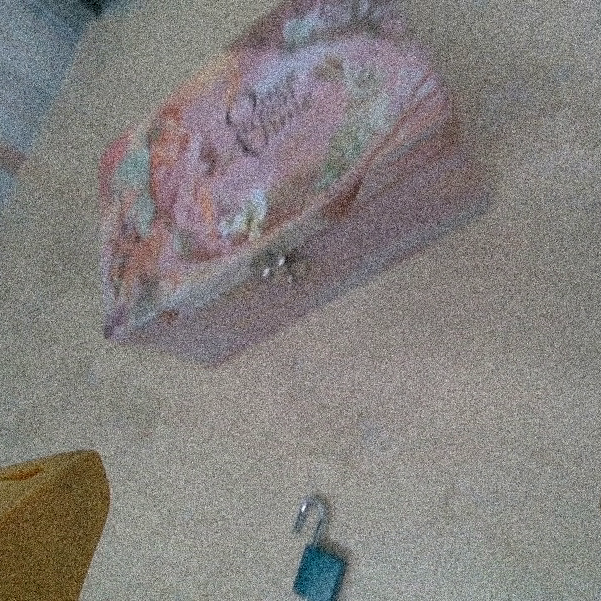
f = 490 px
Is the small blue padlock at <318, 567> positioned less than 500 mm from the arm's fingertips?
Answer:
Yes.
